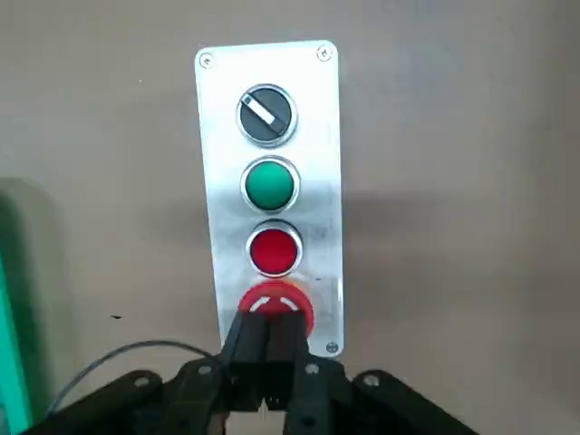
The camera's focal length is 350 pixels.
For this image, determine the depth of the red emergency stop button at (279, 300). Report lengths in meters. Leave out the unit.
0.172

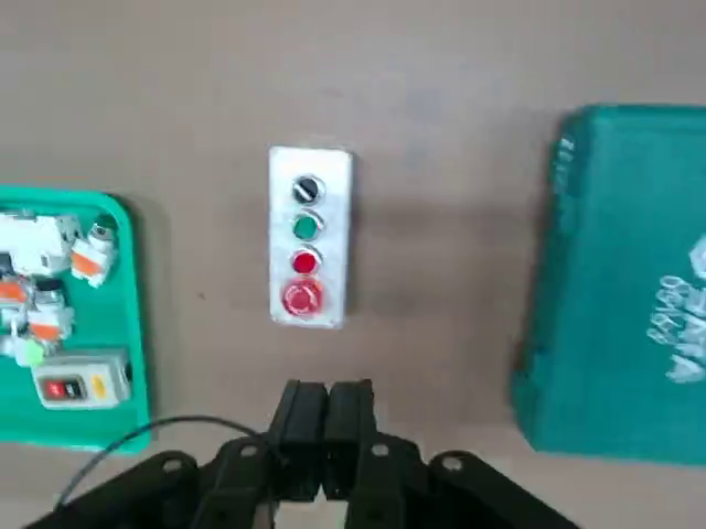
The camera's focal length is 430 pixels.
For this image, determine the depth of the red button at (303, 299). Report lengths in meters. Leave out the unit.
0.402

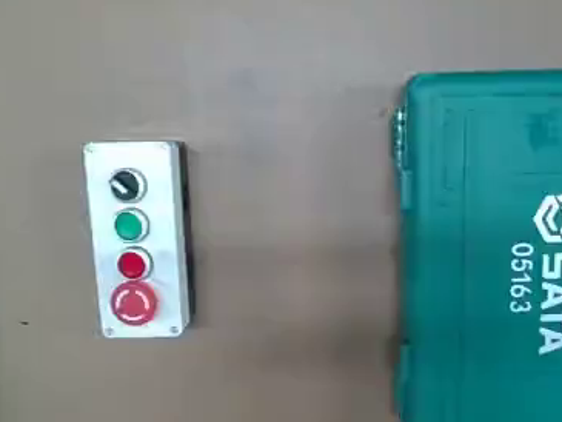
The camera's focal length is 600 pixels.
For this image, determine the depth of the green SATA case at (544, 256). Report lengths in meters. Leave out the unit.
0.498

